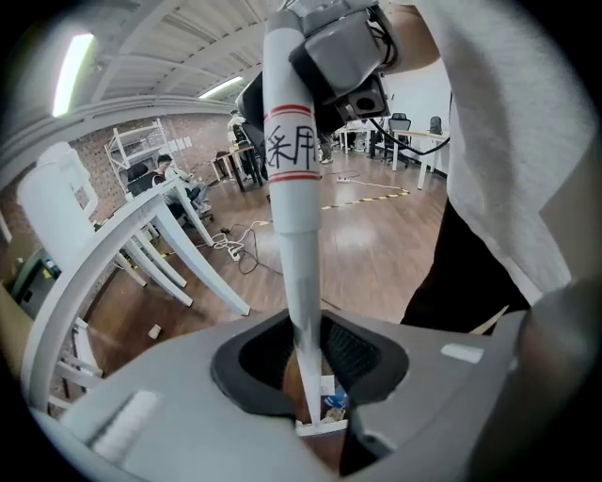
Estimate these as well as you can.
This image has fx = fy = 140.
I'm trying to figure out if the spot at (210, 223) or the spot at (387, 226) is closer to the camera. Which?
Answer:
The spot at (387, 226)
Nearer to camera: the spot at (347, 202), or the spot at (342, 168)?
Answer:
The spot at (347, 202)
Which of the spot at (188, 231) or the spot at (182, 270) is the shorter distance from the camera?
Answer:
The spot at (182, 270)
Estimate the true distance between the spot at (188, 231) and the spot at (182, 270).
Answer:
Approximately 0.87 meters
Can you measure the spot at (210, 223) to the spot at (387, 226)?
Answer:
Approximately 2.12 meters
